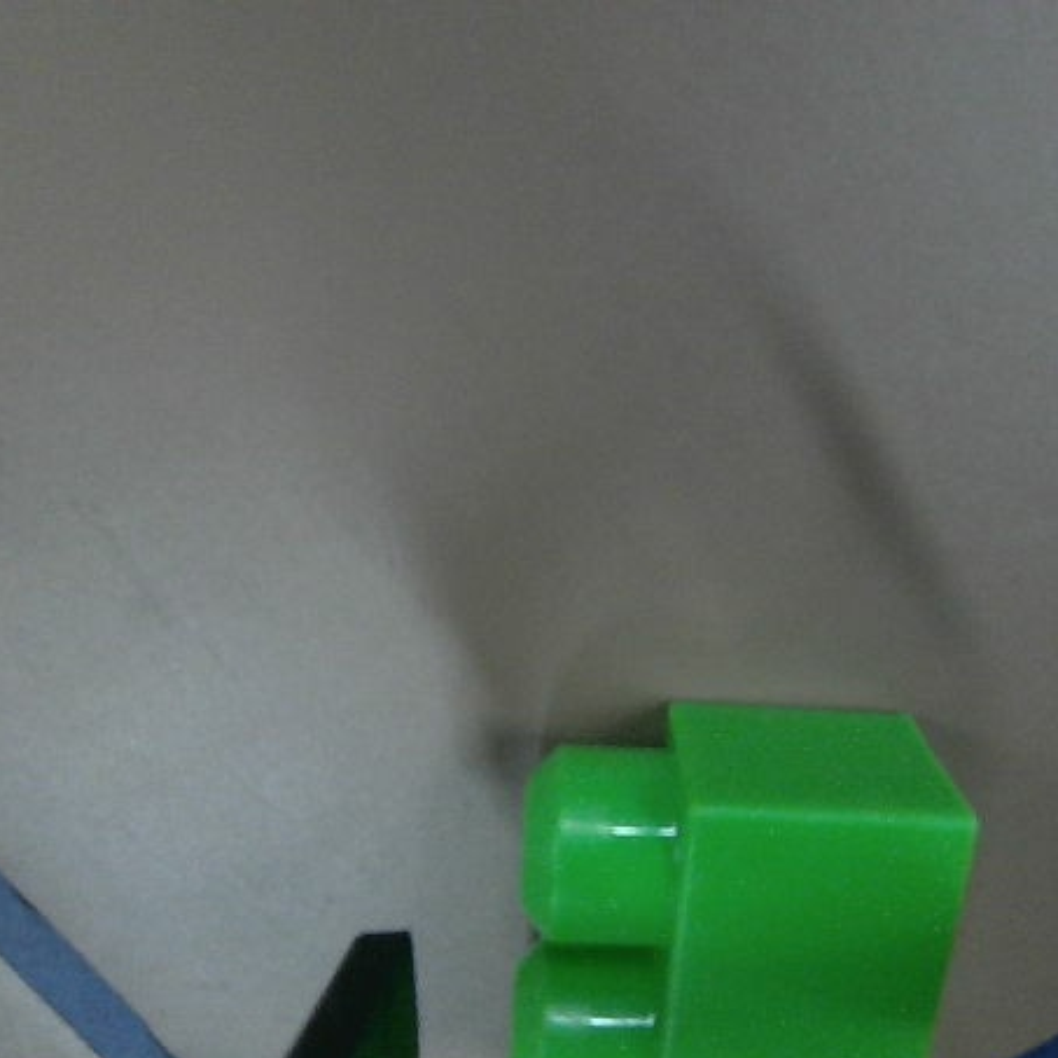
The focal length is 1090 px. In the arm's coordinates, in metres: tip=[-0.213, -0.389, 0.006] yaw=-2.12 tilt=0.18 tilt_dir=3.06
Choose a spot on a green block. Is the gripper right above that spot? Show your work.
Green block: at (743, 893)
Spot straight below the gripper: (738, 951)
Offset right in the image ≈ -0.002 m
Offset up in the image ≈ 0.021 m
Image right, in the arm's axes = (cos(yaw), sin(yaw)) = (cos(-2.12), sin(-2.12)) = (-0.522, -0.853)
Image up, in the arm's axes = (-sin(yaw), cos(yaw)) = (0.853, -0.522)
Move = offset right * image right + offset up * image up = -0.002 * (-0.522, -0.853) + 0.021 * (0.853, -0.522) = (0.019, -0.009) m
Goal = tip + move = (-0.213, -0.389) + (0.019, -0.009) = (-0.194, -0.398) m
Distance to move = sqrt(0.019^2 + (-0.009)^2) = 0.021 m
Lined up (within 0.02 m)? 0.021 >= 0.02, so no
